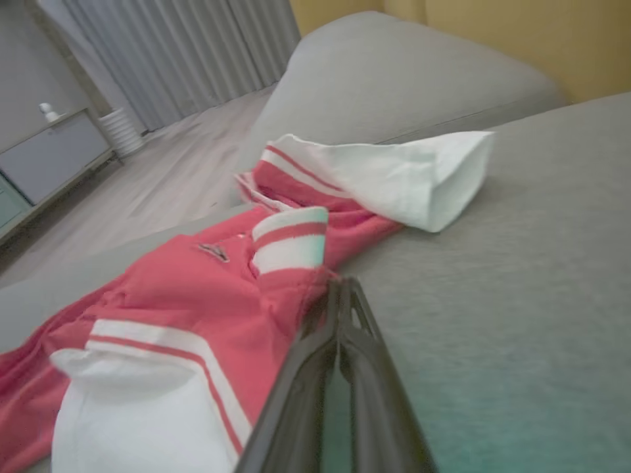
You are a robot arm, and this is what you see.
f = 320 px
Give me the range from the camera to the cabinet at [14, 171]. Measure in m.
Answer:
About 1.950 m from the camera.
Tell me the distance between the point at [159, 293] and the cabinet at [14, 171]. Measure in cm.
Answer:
About 245.7 cm, straight-line.
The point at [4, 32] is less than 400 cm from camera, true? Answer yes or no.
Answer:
Yes
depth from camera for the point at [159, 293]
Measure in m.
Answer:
0.180 m.
